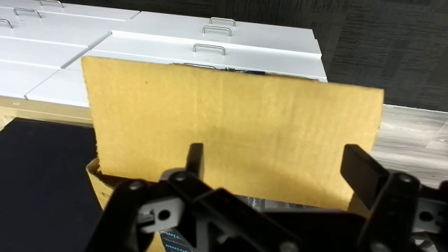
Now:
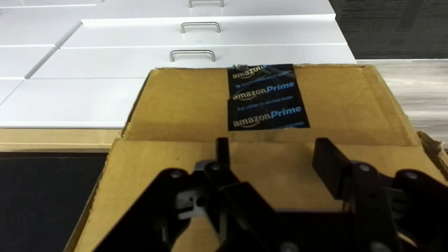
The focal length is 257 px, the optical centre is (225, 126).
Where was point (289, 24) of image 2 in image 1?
[282, 57]
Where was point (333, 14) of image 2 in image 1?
[319, 54]
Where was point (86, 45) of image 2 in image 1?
[113, 50]
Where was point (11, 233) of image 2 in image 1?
[40, 173]
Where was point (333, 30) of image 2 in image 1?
[316, 66]
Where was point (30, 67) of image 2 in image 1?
[66, 60]
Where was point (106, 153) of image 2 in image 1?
hidden
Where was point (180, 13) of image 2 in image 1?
[194, 36]
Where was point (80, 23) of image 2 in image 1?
[110, 33]
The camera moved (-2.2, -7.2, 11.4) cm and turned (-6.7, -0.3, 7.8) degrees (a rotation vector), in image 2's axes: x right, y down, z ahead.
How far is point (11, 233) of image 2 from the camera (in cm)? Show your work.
In image 1: (40, 173)
Lens distortion: small
With the camera's turn undone = (40, 173) rotated by (6.7, 0.3, -7.8) degrees = (52, 166)
Parallax in y = 166 − 233 = -67 px
Pixels from centre = 166 − 126 = 40 px
Depth = (focal length × move down − pixels from centre × move ahead) ÷ parallax = (257 × (-7.2) − 40 × 11.4) ÷ (-67) = (-1850.4 − 456) ÷ (-67) = -2306.4 ÷ (-67) = 34.4 cm
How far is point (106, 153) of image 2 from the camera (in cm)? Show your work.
In image 1: hidden, so can't triangulate
Estimated depth ≈ 45.2 cm
